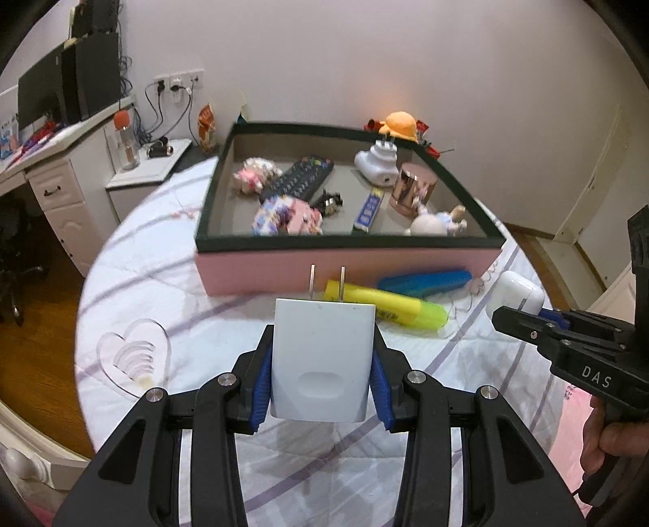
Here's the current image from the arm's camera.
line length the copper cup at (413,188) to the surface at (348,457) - 27 cm
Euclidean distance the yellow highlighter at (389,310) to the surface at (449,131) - 140 cm
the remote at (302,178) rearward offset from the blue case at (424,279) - 8 cm
